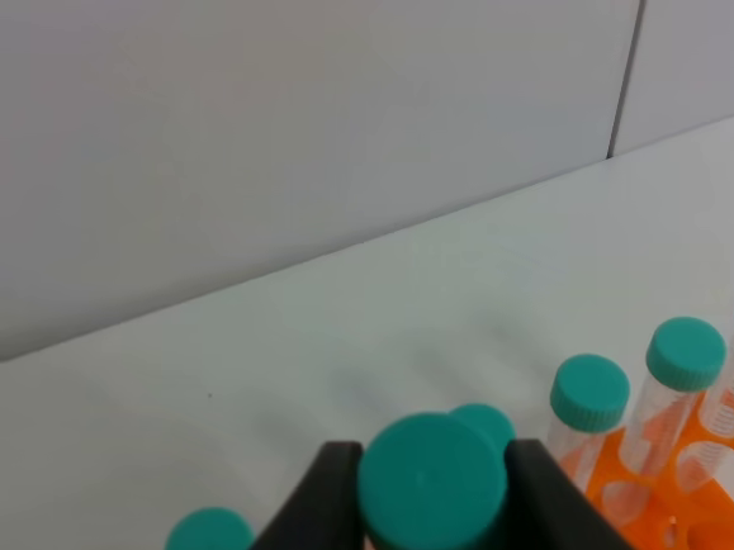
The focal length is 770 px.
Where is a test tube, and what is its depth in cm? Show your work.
Pixel: (431, 498)
Edges: (360, 510), (502, 510)
Span in pixels = 502 - 360 = 142 px
Physical span ≈ 1.8 cm
Depth = focal length · physical span / span in pixels = 770 · 1.8 / 142 = 9.8 cm
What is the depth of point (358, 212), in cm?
36.2
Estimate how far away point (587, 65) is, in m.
0.369
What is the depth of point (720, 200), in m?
0.410
